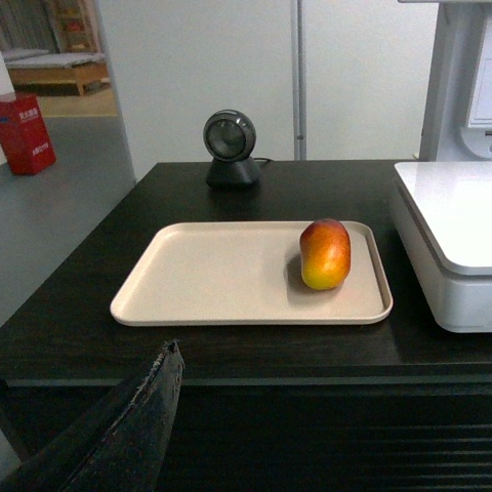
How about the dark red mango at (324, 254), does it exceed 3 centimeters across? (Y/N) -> Y.
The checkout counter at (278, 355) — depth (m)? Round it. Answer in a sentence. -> Measured from the camera, the checkout counter at (278, 355) is 0.39 meters away.
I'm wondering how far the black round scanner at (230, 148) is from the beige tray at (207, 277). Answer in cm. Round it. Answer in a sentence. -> In the real scene, the beige tray at (207, 277) and the black round scanner at (230, 148) are separated by 31 centimeters, point to point.
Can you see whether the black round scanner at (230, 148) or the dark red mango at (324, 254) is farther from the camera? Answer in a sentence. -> Depth comparison of the black round scanner at (230, 148) and the dark red mango at (324, 254): the farther is the black round scanner.
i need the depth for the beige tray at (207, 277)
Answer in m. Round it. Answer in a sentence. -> Seen from the camera, the beige tray at (207, 277) lies at a depth of 0.50 meters.
